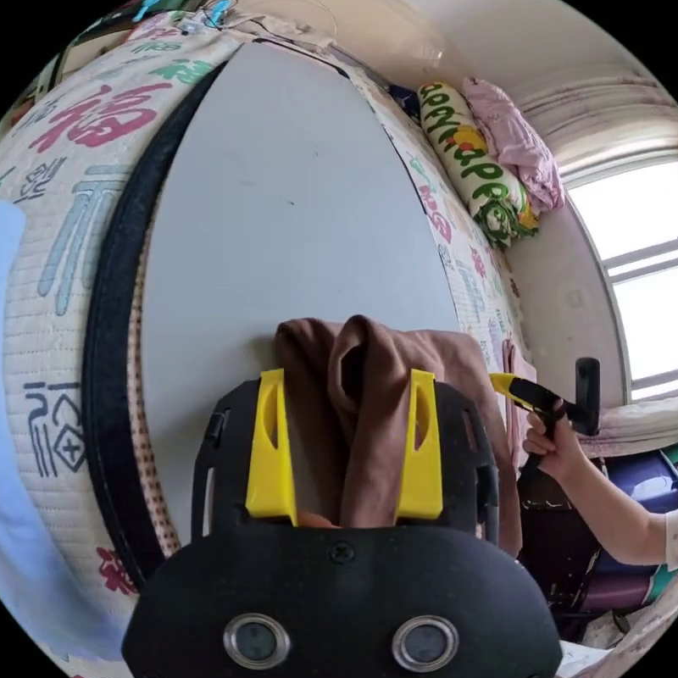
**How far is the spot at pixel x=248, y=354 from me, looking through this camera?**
around 18.2cm

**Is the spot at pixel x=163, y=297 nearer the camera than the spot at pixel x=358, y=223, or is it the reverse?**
the spot at pixel x=163, y=297

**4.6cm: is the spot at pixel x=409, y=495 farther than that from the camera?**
yes

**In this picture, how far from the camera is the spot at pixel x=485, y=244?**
around 92.0cm

